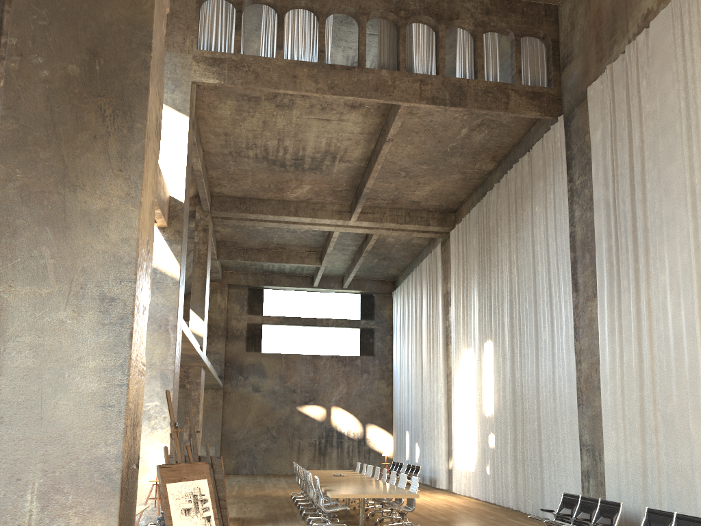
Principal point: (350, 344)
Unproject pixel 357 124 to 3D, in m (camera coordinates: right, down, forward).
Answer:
(0.18, -5.40, 14.83)

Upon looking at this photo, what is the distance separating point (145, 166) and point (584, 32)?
11.3m

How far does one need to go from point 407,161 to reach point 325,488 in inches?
378

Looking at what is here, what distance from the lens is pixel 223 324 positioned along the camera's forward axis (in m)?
27.9

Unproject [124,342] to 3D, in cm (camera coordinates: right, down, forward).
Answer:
(-169, -1, 451)

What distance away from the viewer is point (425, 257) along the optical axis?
24065mm

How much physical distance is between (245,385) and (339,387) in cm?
439

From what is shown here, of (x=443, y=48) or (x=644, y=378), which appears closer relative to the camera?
(x=644, y=378)

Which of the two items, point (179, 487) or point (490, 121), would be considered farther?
point (490, 121)

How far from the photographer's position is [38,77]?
4712mm

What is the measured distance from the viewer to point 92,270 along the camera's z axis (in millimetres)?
4556

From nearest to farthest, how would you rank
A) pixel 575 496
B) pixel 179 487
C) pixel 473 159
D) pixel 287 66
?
pixel 179 487
pixel 575 496
pixel 287 66
pixel 473 159

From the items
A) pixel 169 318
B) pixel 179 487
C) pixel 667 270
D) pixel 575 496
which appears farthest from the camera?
pixel 169 318

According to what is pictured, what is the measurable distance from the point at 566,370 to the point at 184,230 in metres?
8.21

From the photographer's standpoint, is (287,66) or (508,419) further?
(508,419)

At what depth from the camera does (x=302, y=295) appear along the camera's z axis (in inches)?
2281

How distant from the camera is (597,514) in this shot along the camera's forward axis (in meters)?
9.65

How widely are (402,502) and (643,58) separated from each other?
916cm

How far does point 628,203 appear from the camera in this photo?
10405 mm

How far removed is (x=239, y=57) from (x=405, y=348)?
1568cm

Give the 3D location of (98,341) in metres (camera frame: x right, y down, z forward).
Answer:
(-1.88, -0.02, 4.49)

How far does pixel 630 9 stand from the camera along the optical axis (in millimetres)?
10918

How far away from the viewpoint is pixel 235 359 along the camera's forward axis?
28.0 meters
